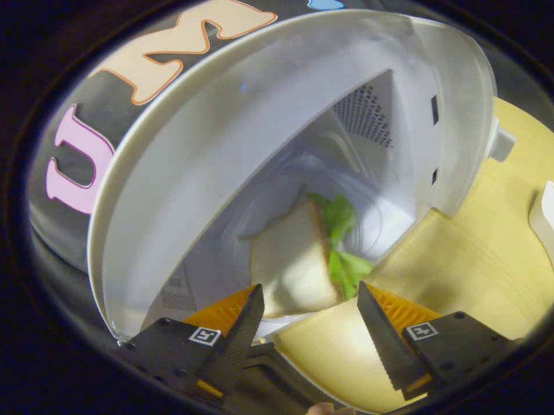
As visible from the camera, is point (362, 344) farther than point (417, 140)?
Yes

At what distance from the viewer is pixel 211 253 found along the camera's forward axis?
307mm

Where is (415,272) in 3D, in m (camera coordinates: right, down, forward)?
(0.163, 0.091, 0.163)

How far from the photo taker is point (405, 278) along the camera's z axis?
6.59 inches

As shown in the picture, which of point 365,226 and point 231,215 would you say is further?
point 231,215

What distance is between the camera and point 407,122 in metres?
0.061

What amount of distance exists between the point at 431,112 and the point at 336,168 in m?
0.187

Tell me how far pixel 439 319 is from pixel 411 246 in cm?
16.1

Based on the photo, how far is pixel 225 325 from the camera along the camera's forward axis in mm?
80

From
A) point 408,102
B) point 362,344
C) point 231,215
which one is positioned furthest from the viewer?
point 231,215

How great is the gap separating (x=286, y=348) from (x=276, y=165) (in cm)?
35.5

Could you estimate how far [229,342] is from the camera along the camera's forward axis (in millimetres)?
64

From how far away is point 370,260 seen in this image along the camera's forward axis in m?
0.169

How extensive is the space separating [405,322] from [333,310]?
0.166 metres

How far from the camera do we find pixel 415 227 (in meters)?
0.173

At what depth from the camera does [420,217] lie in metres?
0.158

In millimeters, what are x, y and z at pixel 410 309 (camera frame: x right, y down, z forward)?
(77, 71, 73)
